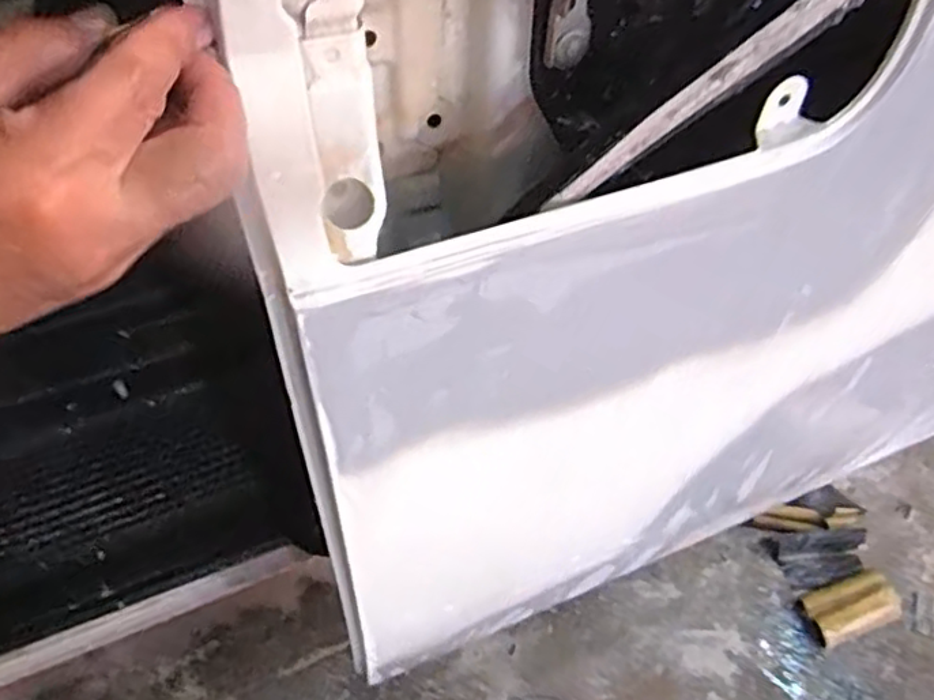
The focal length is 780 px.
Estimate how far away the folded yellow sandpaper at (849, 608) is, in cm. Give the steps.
Opposite edges: (809, 625), (894, 588)
Actual size ≈ 14.6 cm
Size in the image = √((894 - 809)² + (625 - 588)²) = 93 px
Depth = focal length · actual size / size in the image = 780 · 14.6 / 93 = 122.5 cm
